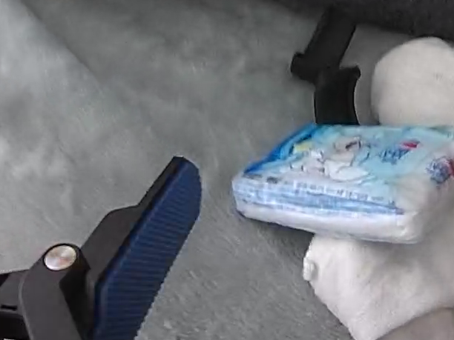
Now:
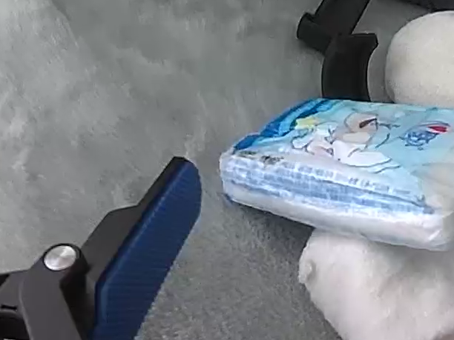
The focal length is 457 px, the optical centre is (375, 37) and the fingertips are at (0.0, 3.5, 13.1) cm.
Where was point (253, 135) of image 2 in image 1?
[258, 161]
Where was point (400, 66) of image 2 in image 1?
[383, 91]
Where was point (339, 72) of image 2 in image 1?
[330, 100]
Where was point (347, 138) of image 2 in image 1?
[335, 158]
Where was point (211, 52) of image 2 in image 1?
[217, 91]
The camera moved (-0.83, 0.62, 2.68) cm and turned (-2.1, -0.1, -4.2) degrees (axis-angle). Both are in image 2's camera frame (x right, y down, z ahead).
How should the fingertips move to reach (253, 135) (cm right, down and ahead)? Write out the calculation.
Same point in image 1: (258, 161)
Lens distortion: small
Without the rotation = (258, 161) rotated by (2.1, 0.1, 4.2) degrees = (252, 134)
Parallax in x = 252 - 253 = -1 px, too small to triangulate
Depth by eye: about 13.6 cm
Right of the camera: about -3.8 cm
Down from the camera: about 3.0 cm
Offset = (right, down, depth) - fingertips = (-3.8, 3.0, 13.6) - (0.0, 3.5, 13.1) = (-3.8, -0.5, 0.5) cm
Would closing now pinch that exact spot? maybe
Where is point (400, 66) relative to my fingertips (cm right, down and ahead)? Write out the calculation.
Same point in image 1: (383, 91)
Lens distortion: small
Without the rotation = (383, 91) rotated by (2.1, 0.1, 4.2) degrees = (380, 75)
Parallax in x = 380 - 400 = -20 px
Pixels from centre = 380 - 375 = 5 px
Depth = (focal length * move right - pixels from centre * move ahead) / parallax = (457 * (-0.83) - 5 * 2.68) / (-20) = (-379.31 - 13.4) / (-20) = -392.71 / (-20) = 19.6 cm
Right of the camera = (x - centre x) * depth / focal length = (400 - 375) * 19.6 / 457 = 1.1 cm
Down from the camera = (y - centre y) * depth / focal length = (66 - 37) * 19.6 / 457 = 1.2 cm
Offset = (right, down, depth) - fingertips = (1.1, 1.2, 19.6) - (0.0, 3.5, 13.1) = (1.1, -2.3, 6.5) cm
Would closing now pinch that exact spot? no
